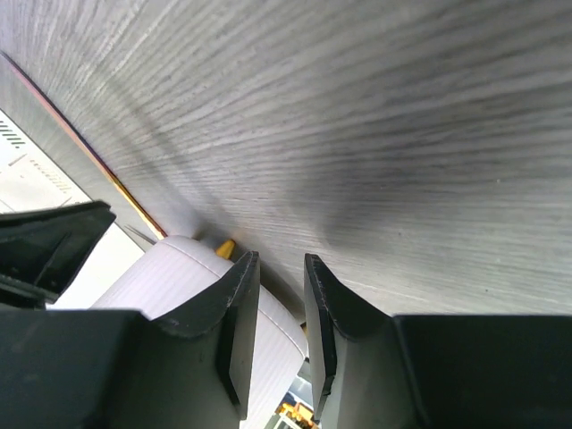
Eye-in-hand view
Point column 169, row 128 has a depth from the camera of 162 mm.
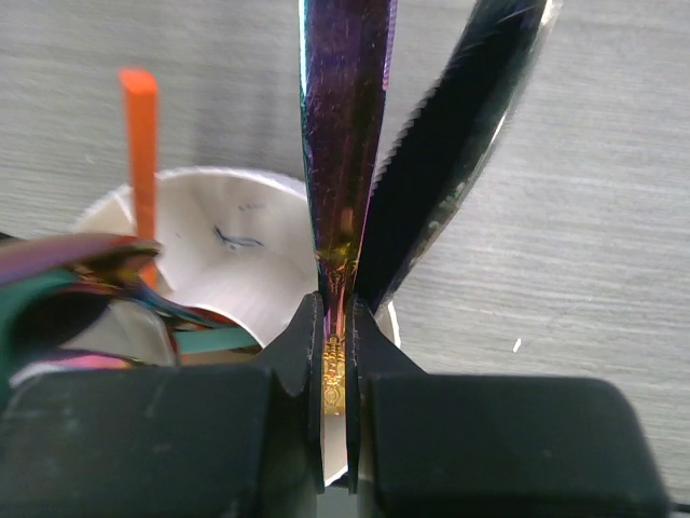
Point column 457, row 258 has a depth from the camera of 253 mm.
